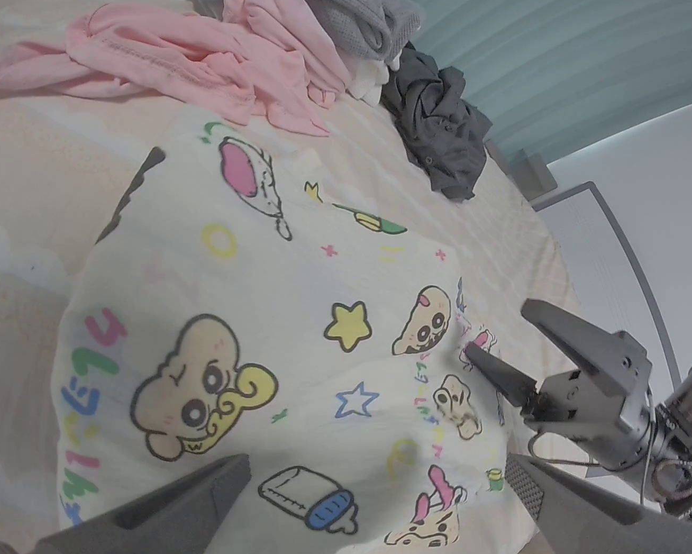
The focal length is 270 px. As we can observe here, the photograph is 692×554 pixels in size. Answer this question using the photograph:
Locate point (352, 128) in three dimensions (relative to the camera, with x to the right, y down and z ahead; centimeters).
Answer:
(0.4, -16.8, 29.9)

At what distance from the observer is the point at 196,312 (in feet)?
0.265

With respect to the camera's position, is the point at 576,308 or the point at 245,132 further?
the point at 576,308

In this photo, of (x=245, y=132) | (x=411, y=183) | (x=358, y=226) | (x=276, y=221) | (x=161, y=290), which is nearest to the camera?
(x=161, y=290)

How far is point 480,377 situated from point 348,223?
163mm

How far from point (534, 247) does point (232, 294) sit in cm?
106.4

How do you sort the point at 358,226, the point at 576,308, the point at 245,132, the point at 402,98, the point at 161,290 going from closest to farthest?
the point at 161,290
the point at 358,226
the point at 245,132
the point at 402,98
the point at 576,308

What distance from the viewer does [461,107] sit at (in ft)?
1.259

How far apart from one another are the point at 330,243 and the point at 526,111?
180.6 centimetres

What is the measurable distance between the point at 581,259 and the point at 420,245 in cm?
146.7

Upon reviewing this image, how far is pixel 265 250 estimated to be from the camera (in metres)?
0.104

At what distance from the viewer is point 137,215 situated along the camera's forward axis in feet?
0.255

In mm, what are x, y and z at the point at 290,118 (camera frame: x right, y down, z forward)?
(-46, -129, 211)

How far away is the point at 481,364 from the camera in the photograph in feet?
0.662

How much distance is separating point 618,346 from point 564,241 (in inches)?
59.87

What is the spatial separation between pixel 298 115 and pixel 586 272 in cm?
146.7

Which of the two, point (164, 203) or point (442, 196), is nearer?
point (164, 203)

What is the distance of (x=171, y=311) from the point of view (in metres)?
0.076

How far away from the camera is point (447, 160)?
0.391 meters

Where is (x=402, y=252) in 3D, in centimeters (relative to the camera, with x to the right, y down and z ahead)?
(3.2, -1.4, 15.6)

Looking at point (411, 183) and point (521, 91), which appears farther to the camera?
point (521, 91)

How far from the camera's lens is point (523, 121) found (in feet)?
4.412

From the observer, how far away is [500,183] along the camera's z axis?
1032mm
